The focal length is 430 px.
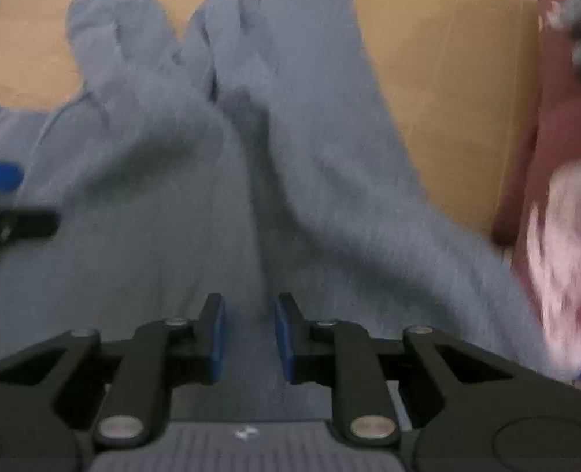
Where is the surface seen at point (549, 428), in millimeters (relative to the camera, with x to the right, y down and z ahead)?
(42, 30, 54)

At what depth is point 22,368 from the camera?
7.0 centimetres

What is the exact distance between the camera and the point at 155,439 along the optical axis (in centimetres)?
5.6

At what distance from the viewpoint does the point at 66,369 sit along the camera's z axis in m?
0.070

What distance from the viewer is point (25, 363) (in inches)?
2.81

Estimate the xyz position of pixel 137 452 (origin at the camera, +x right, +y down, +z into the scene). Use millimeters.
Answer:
(-21, 31, 53)

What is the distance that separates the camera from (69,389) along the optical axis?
66 mm

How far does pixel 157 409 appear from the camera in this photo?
0.063m

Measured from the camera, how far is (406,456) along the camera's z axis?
56mm

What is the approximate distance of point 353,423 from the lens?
61 mm

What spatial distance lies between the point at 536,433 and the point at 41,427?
0.247 ft

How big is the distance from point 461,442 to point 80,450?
2.17 inches

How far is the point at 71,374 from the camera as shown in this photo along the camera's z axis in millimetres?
69

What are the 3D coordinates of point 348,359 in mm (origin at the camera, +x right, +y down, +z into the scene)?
(12, 25, 84)
